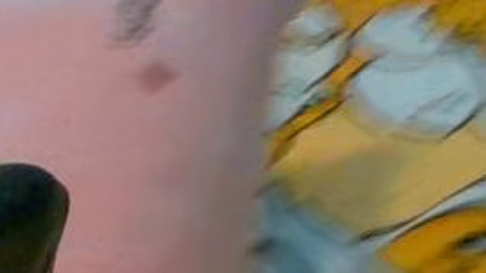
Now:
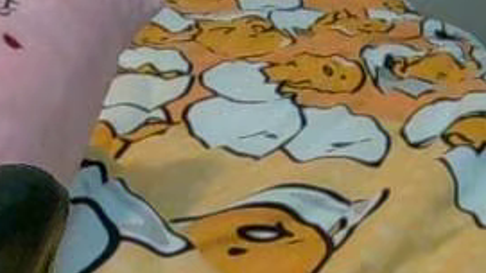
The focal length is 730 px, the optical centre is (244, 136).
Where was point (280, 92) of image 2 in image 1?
[453, 42]
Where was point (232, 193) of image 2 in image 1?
[432, 185]
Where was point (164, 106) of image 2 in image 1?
[321, 82]
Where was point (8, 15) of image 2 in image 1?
[143, 40]
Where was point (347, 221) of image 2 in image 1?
out of view
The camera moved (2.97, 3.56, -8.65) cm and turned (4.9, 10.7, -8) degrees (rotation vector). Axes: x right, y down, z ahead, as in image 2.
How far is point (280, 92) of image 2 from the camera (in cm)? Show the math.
In image 1: (453, 42)
Lens distortion: small
With the camera's turn undone = (453, 42) rotated by (-4.9, -10.7, 8) degrees = (317, 127)
Parallax in x = 317 − 280 = 37 px
Pixels from centre = 317 − 244 = 73 px
Depth = (focal length × move right − pixels from centre × move ahead) ÷ parallax = (730 × 2.97 − 73 × (-8.65)) ÷ 37 = (2168.1 − (-631.45)) ÷ 37 = 2799.55 ÷ 37 = 75.7 cm
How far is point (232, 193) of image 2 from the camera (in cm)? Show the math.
In image 1: (432, 185)
Lens distortion: small
With the camera's turn undone = (432, 185) rotated by (-4.9, -10.7, 8) degrees = (281, 262)
Parallax in y = 262 − 193 = 69 px
Pixels from centre = 262 − 136 = 126 px
Depth = (focal length × move down − pixels from centre × move ahead) ÷ parallax = (730 × 3.56 − 126 × (-8.65)) ÷ 69 = (2598.8 − (-1089.9)) ÷ 69 = 3688.7 ÷ 69 = 53.5 cm
